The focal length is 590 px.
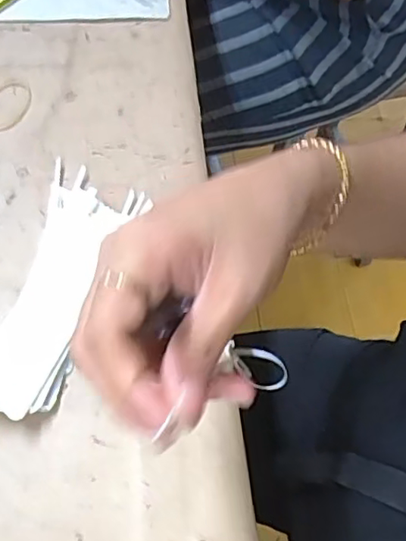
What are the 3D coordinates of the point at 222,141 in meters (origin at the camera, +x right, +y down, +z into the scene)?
(0.021, -0.167, 0.804)

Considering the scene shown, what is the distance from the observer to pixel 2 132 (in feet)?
1.567

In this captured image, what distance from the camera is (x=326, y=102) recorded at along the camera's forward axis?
2.536 feet

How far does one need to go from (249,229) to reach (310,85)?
0.569m

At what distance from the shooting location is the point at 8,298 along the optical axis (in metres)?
0.401

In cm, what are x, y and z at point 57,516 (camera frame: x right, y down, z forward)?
(-8.8, 15.0, 33.8)

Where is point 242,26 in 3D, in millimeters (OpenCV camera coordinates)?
(41, -281, 726)

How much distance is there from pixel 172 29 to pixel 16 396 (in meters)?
0.350

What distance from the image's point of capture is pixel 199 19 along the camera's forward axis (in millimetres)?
742

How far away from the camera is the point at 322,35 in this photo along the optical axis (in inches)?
28.24

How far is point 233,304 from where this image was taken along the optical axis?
0.223 metres

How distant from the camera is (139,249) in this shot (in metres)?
0.212

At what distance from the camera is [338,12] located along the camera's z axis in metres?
0.698

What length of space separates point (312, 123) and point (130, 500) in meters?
0.600

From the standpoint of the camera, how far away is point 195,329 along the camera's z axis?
0.218 m
